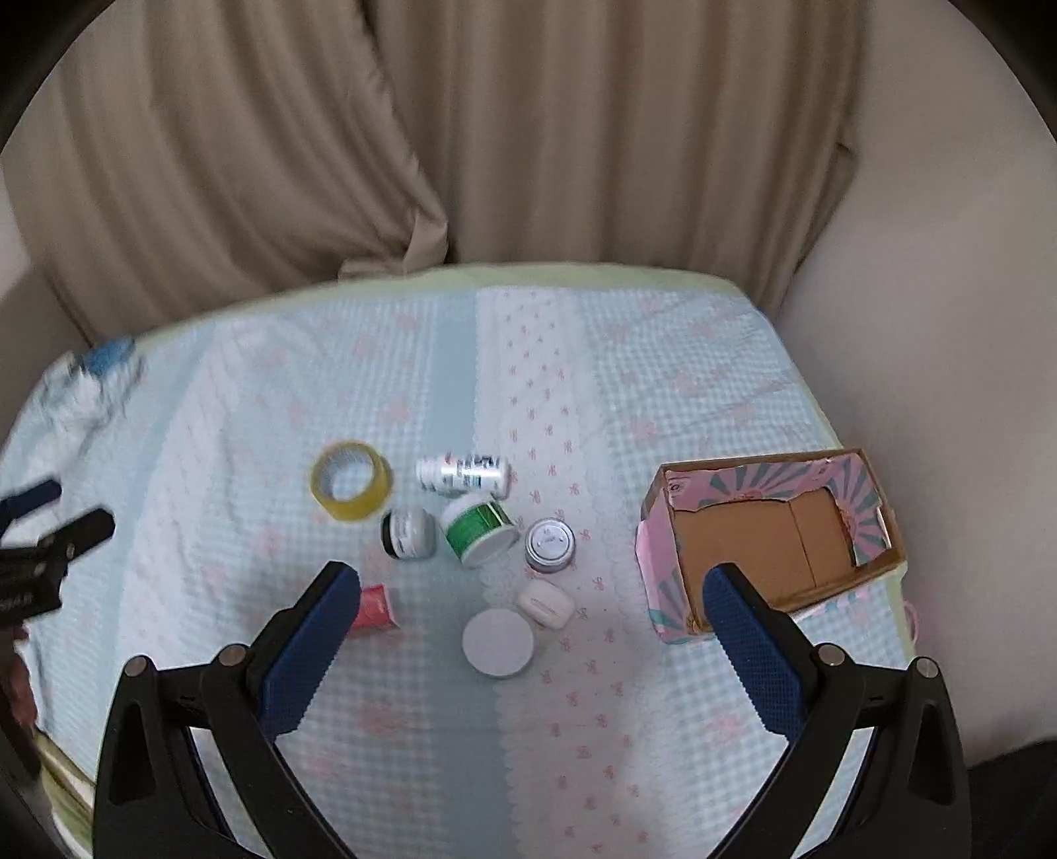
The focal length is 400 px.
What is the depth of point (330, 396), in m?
0.561
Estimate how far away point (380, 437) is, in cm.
52.2
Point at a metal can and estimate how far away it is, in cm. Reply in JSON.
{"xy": [548, 541], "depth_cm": 41.6}
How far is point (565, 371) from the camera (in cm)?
59.4
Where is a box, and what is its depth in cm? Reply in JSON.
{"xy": [805, 523], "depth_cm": 44.9}
